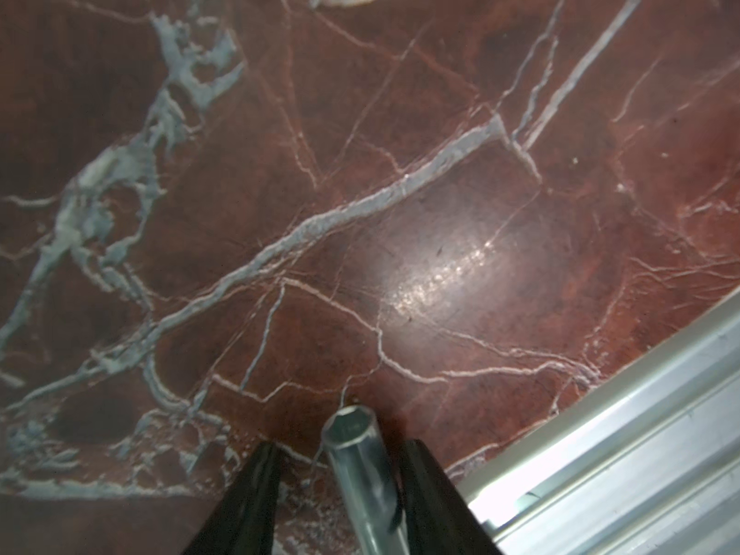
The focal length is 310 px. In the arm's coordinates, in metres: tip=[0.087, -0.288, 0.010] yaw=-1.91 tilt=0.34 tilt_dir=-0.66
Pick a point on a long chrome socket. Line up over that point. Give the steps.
Long chrome socket: pixel (359, 475)
Where the gripper would land: (337, 452)
Offset right in the image ≈ 0.005 m
Offset up in the image ≈ -0.003 m
Image right, in the arm's axes = (cos(yaw), sin(yaw)) = (cos(-1.91), sin(-1.91)) = (-0.333, -0.943)
Image up, in the arm's axes = (-sin(yaw), cos(yaw)) = (0.943, -0.333)
Move = offset right × image right + offset up × image up = 0.005 × (-0.333, -0.943) + (-0.003) × (0.943, -0.333) = (-0.004, -0.004) m
New position = tip + move = (0.087, -0.288) + (-0.004, -0.004) = (0.083, -0.292) m
Distance to move = √((-0.004)² + (-0.004)²) = 0.006 m
Lined up to begin with (within 0.02 m)? 0.006 < 0.02, so yes
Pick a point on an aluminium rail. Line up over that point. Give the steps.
Aluminium rail: pixel (664, 409)
Where the gripper would land: (337, 452)
Offset right in the image ≈ 0.115 m
Offset up in the image ≈ 0.005 m
Image right, in the arm's axes = (cos(yaw), sin(yaw)) = (cos(-1.91), sin(-1.91)) = (-0.333, -0.943)
Image up, in the arm's axes = (-sin(yaw), cos(yaw)) = (0.943, -0.333)
Move = offset right × image right + offset up × image up = 0.115 × (-0.333, -0.943) + 0.005 × (0.943, -0.333) = (-0.034, -0.110) m
New position = tip + move = (0.087, -0.288) + (-0.034, -0.110) = (0.053, -0.398) m
Distance to move = √((-0.034)² + (-0.110)²) = 0.115 m
Lined up to begin with (within 0.02 m)? 0.115 ≥ 0.02, so no
